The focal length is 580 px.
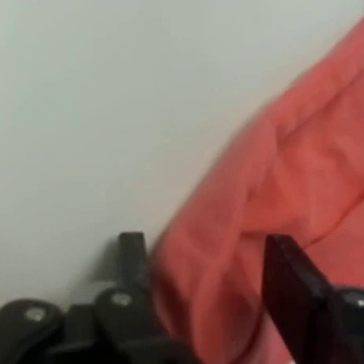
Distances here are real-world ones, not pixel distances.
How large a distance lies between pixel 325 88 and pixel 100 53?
82 mm

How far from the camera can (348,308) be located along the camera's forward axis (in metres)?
0.128

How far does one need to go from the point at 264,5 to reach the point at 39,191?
0.099m

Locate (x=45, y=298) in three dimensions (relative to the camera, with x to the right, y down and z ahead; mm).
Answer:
(-38, 33, 159)

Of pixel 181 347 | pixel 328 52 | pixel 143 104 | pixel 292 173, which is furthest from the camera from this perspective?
pixel 328 52

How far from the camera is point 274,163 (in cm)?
19.2

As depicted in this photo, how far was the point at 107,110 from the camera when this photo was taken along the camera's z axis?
168 millimetres

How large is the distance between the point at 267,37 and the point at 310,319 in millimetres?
100

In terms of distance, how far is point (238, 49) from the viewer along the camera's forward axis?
194 millimetres

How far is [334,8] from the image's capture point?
21.8 centimetres

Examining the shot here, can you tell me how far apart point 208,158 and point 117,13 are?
0.054 metres

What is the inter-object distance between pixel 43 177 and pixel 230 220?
0.188 ft

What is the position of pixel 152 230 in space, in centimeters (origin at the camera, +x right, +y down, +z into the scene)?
(-0.9, 1.5, 17.9)

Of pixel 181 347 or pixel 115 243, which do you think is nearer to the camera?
pixel 181 347

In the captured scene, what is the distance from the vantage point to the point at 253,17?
0.649 ft

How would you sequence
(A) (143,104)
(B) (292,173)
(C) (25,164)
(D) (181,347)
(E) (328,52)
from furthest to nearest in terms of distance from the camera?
(E) (328,52)
(B) (292,173)
(A) (143,104)
(C) (25,164)
(D) (181,347)

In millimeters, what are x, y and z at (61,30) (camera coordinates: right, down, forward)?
(-33, -42, 159)

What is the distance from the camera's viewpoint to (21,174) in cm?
15.4

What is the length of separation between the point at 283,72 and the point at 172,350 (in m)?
0.130

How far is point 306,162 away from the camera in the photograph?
0.659 feet

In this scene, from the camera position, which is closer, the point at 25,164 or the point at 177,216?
the point at 25,164

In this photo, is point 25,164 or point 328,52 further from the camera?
point 328,52

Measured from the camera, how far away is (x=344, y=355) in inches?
4.41
